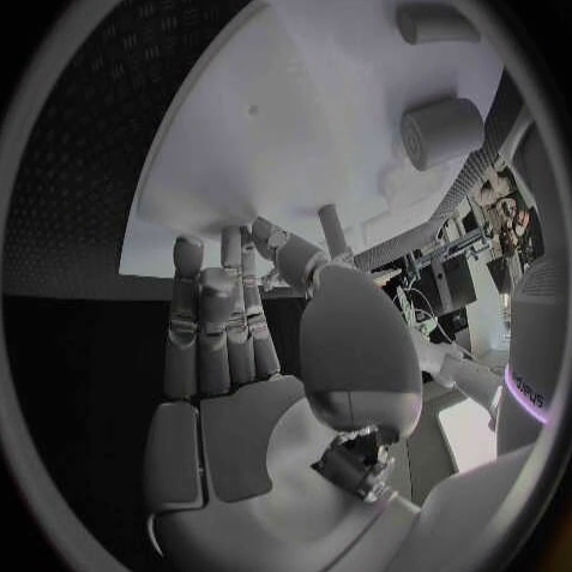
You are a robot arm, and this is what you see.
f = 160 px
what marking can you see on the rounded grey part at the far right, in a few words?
lettering beside a glowing purple stripe
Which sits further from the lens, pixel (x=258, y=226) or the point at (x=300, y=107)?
pixel (x=258, y=226)
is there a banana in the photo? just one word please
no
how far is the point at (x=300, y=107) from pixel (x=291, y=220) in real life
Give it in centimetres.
approximately 8.4 centimeters
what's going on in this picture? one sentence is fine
a grey robot hand with jointed fingers reaches toward a pale tabletop with a couple of rounded cylindrical objects on it, with cables and equipment off to the right.
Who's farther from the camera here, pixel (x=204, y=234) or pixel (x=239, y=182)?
pixel (x=204, y=234)
